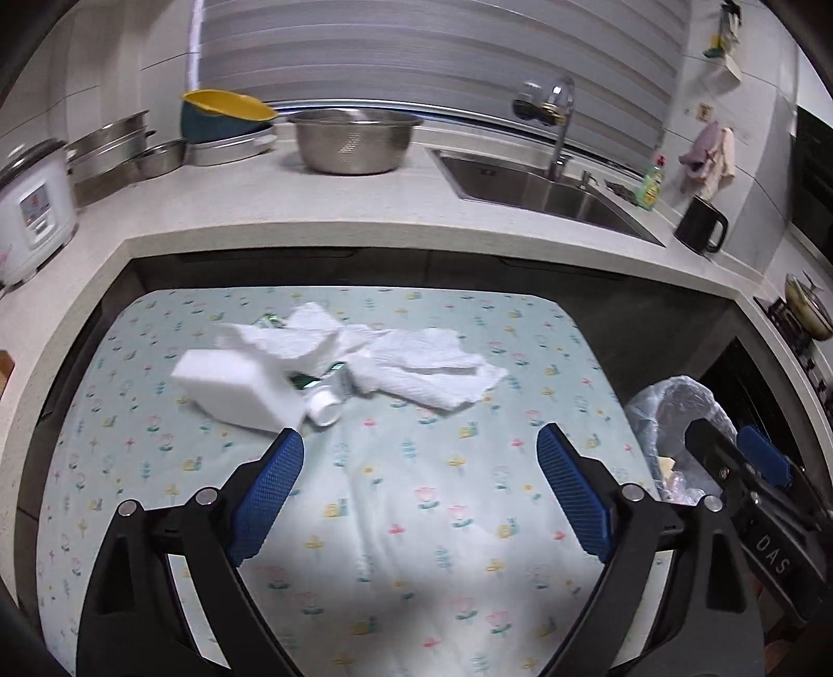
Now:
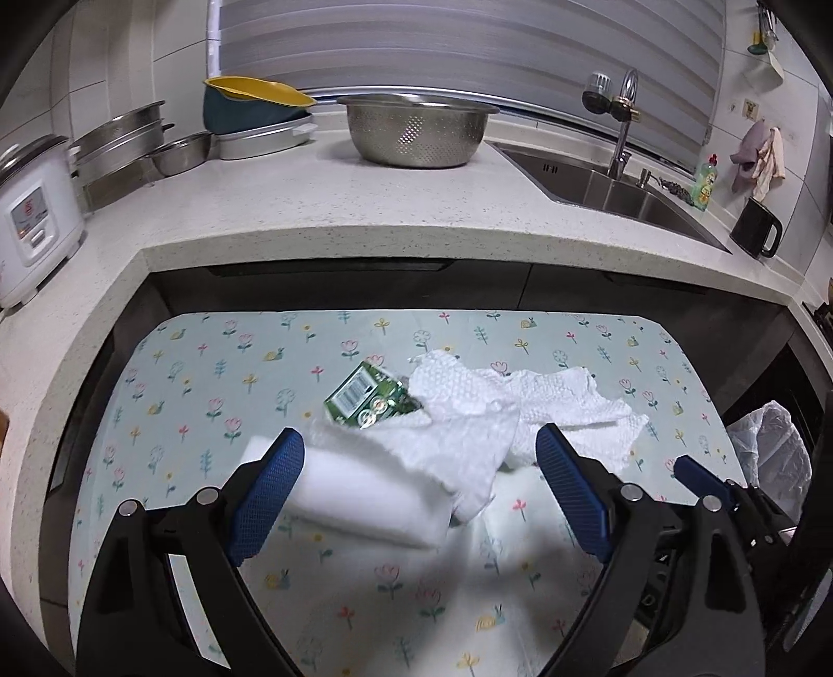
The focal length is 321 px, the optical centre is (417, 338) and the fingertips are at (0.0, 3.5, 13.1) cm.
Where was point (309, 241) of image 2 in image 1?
[250, 235]
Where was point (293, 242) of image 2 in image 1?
[239, 236]
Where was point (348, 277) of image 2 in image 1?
[278, 262]
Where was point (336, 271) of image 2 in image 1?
[270, 257]
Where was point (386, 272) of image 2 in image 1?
[309, 259]
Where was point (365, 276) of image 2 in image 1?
[292, 262]
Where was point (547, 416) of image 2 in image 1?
[402, 359]
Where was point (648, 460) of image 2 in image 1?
[506, 407]
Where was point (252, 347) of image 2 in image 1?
[203, 312]
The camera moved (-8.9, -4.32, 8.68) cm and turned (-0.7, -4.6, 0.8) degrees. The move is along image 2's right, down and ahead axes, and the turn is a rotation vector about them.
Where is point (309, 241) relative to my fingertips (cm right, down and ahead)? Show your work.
Match in image 1: (250, 235)
Lens distortion: too large to triangulate
Depth by eye ≈ 31.4 cm
Right of the camera ≈ -11.4 cm
Down from the camera ≈ -10.1 cm
From the fingertips = (right, down, depth) - fingertips = (-11.4, -10.1, 31.4) - (0.0, 3.5, 13.1) = (-11.4, -13.6, 18.3) cm
Is that point where the fingertips would close? no
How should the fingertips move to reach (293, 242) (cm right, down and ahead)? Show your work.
Match in image 1: (239, 236)
Lens distortion: too large to triangulate
Depth by eye ≈ 31.2 cm
Right of the camera ≈ -13.2 cm
Down from the camera ≈ -10.1 cm
From the fingertips = (right, down, depth) - fingertips = (-13.2, -10.1, 31.2) - (0.0, 3.5, 13.1) = (-13.2, -13.6, 18.1) cm
Is that point where the fingertips would close? no
